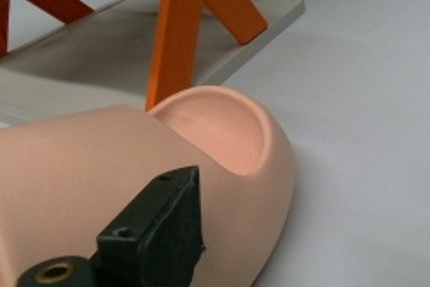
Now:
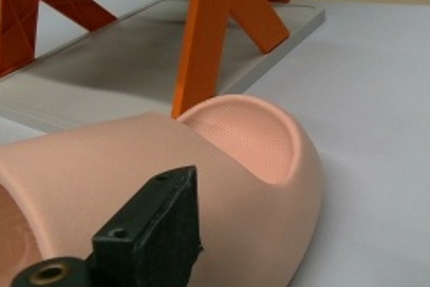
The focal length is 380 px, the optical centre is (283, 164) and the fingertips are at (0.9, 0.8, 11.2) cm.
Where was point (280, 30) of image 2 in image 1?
[258, 21]
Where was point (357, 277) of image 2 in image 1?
[332, 267]
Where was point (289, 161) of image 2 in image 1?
[259, 153]
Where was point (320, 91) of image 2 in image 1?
[298, 82]
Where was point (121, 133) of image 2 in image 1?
[84, 126]
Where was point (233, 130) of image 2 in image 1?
[205, 122]
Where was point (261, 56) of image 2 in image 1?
[238, 48]
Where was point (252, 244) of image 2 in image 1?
[220, 234]
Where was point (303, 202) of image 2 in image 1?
[273, 192]
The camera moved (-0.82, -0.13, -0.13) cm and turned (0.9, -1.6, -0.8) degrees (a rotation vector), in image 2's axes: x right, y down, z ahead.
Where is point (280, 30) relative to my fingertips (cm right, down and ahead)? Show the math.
Same point in image 1: (258, 21)
Lens distortion: small
With the camera's turn undone = (258, 21) rotated by (-0.9, 1.6, 0.8) degrees = (271, 28)
Shift in x = 271 - 280 = -9 px, too small to triangulate
Depth ≈ 31.8 cm
Right of the camera = (x - centre x) × depth / focal length = (280 - 283) × 31.8 / 380 = -0.3 cm
Down from the camera = (y - centre y) × depth / focal length = (30 - 164) × 31.8 / 380 = -11.2 cm
From the fingertips = (right, down, depth) - fingertips = (-0.3, -11.2, 31.8) - (0.9, 0.8, 11.2) = (-1.2, -12.0, 20.6) cm
If I closed now, would that point be between the fingertips? no
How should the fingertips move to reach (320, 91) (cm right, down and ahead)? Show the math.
Same point in image 1: (298, 82)
Lens distortion: small, but the shift is too small to rely on once the turn is undone
Depth ≈ 28.1 cm
Right of the camera = (x - centre x) × depth / focal length = (320 - 283) × 28.1 / 380 = 2.7 cm
Down from the camera = (y - centre y) × depth / focal length = (91 - 164) × 28.1 / 380 = -5.4 cm
From the fingertips = (right, down, depth) - fingertips = (2.7, -5.4, 28.1) - (0.9, 0.8, 11.2) = (1.8, -6.2, 16.9) cm
If I closed now, would that point be between the fingertips? no
